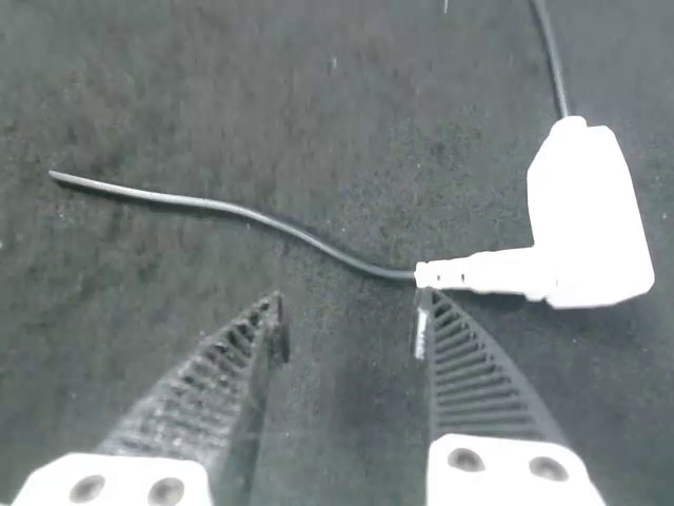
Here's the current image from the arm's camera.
the surface at column 632, row 72 or the seated plug seen at column 474, row 276 nearer to camera
(A) the seated plug seen at column 474, row 276
(B) the surface at column 632, row 72
A
Find the distance between the surface at column 329, row 402 and the camera.
(A) 14.8 centimeters
(B) 28.0 centimeters
A
The socket block seen at column 585, row 221 — depth?
(A) 24.6 centimeters
(B) 13.3 centimeters
B
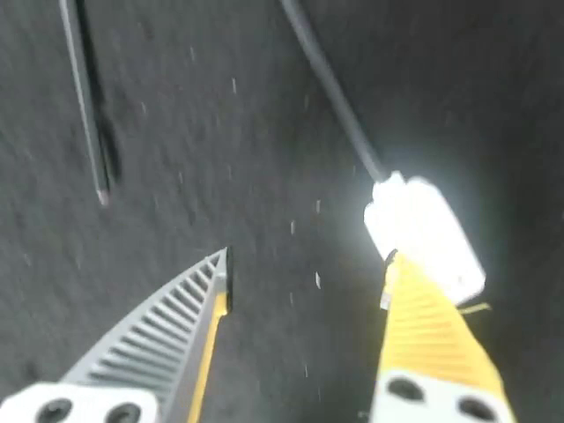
the surface at column 448, row 44 or the surface at column 15, row 281 nearer to camera
(A) the surface at column 448, row 44
(B) the surface at column 15, row 281
A
Find the distance between the white plug seen at column 423, row 233 and the camera.
(A) 27.4 centimeters
(B) 17.3 centimeters
B
The surface at column 179, row 258 — depth?
(A) 17.9 centimeters
(B) 9.3 centimeters
(C) 66.1 centimeters
(D) 34.4 centimeters
A
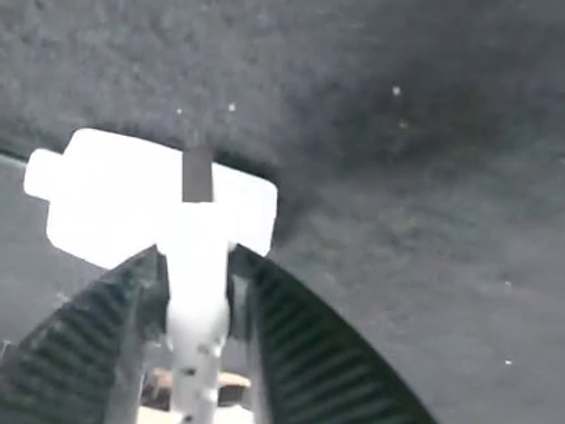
Find the distance between the surface at column 321, row 21 and the camera.
(A) 5.8 centimeters
(B) 11.2 centimeters
B
The surface at column 291, row 130 — depth?
(A) 2.9 centimeters
(B) 6.2 centimeters
(C) 13.4 centimeters
C
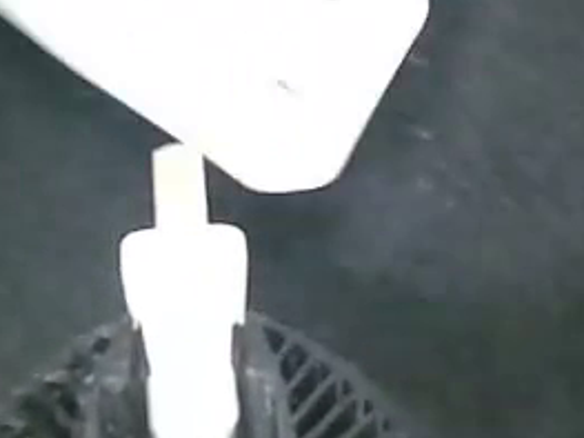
Find the distance between the white plug seen at column 187, row 281 and the camera.
(A) 12.0 centimeters
(B) 5.9 centimeters
(C) 2.9 centimeters
(D) 24.3 centimeters
A
The surface at column 447, row 407 — depth?
(A) 7.6 centimeters
(B) 1.8 centimeters
(C) 15.6 centimeters
(D) 3.7 centimeters
C
